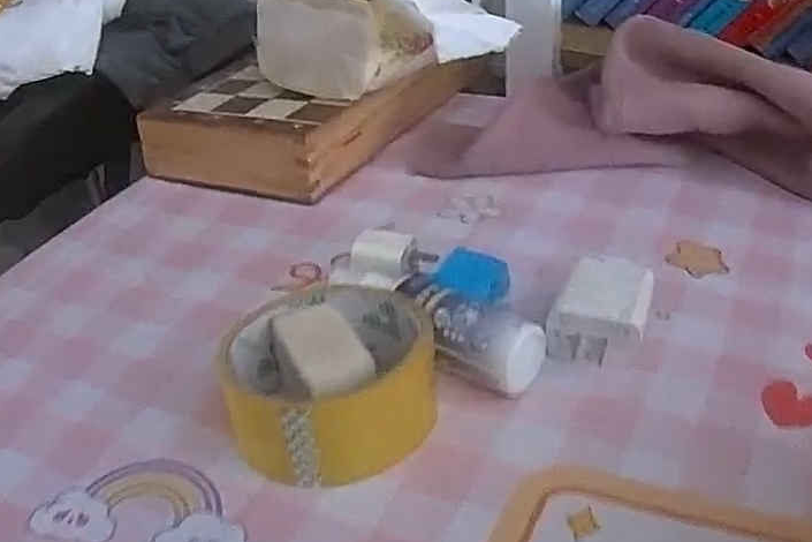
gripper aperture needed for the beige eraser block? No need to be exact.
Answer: around 4 centimetres
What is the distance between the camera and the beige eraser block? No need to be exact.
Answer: around 35 centimetres
